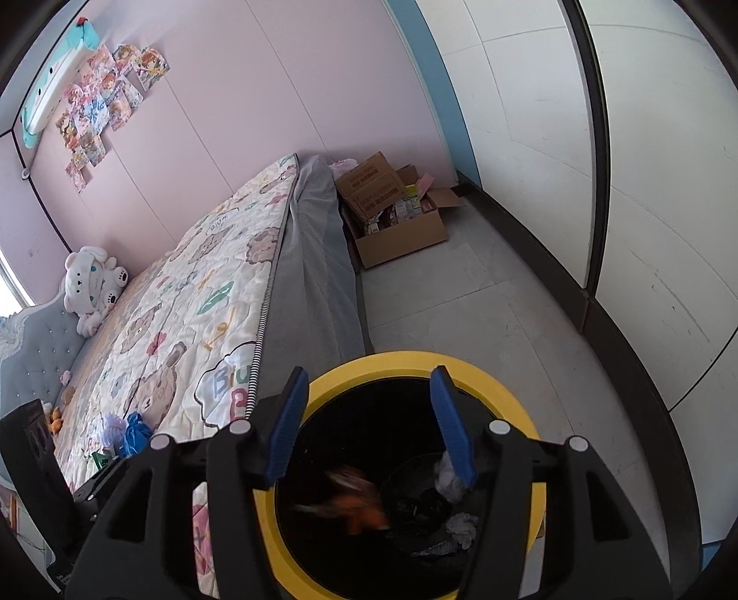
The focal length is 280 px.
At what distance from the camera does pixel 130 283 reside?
5.224 feet

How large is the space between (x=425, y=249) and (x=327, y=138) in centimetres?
78.5

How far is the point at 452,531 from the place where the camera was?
0.965 ft

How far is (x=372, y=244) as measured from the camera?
133.2 cm

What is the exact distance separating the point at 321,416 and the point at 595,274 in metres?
0.677

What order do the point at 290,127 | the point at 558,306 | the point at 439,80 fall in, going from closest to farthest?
the point at 558,306
the point at 439,80
the point at 290,127

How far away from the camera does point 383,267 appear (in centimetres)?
135.8

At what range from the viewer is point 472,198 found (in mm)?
1382

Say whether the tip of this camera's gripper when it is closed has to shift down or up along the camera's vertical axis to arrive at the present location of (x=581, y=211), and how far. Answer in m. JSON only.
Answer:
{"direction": "up", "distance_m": 0.239}

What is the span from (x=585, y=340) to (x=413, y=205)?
1.073 m

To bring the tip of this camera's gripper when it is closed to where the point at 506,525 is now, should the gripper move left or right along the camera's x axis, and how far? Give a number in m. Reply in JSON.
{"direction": "right", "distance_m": 0.028}

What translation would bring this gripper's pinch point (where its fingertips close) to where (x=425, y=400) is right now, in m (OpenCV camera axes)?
(0.059, 0.075, 0.166)

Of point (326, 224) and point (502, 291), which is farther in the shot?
point (502, 291)

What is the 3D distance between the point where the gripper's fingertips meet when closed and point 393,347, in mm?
881

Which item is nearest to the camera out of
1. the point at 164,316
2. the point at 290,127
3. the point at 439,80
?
the point at 164,316

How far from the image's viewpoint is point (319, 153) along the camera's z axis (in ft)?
4.468

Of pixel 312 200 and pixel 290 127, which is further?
pixel 290 127

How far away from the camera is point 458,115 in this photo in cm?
97.0

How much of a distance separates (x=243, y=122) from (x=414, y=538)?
68.61 inches

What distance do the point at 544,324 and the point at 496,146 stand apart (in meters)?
0.618

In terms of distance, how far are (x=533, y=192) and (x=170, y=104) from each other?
5.976ft

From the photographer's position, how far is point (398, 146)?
4.485 ft

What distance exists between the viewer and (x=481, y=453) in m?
0.067

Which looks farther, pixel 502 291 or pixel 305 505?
pixel 502 291

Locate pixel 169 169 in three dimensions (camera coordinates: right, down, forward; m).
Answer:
(-1.222, -0.788, 1.264)

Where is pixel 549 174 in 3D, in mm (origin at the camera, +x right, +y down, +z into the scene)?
(457, -320, 567)

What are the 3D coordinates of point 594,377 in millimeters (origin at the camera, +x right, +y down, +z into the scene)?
(623, 217, 585)
